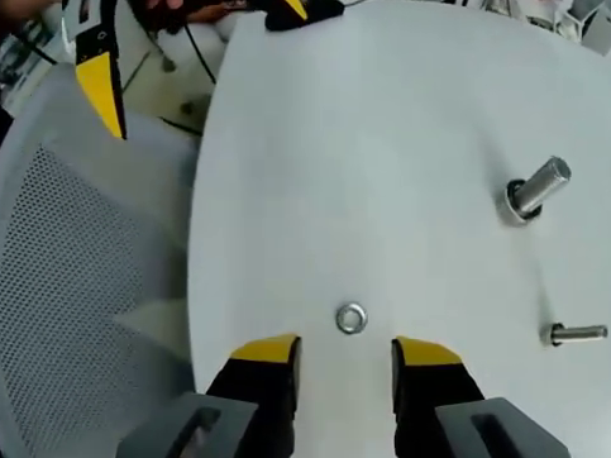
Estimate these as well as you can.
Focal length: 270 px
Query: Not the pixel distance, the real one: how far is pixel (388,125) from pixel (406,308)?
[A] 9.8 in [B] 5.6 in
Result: [B]
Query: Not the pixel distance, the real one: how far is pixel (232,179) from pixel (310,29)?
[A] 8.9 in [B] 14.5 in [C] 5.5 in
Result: [A]
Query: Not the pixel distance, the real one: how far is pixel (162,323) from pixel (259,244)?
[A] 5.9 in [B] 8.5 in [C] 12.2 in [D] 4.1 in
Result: [D]
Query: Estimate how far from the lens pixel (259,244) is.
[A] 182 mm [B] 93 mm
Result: [A]
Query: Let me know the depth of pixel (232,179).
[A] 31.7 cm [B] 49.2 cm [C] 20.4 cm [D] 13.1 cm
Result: [C]
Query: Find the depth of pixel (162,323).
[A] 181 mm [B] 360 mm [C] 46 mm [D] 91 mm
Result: [A]
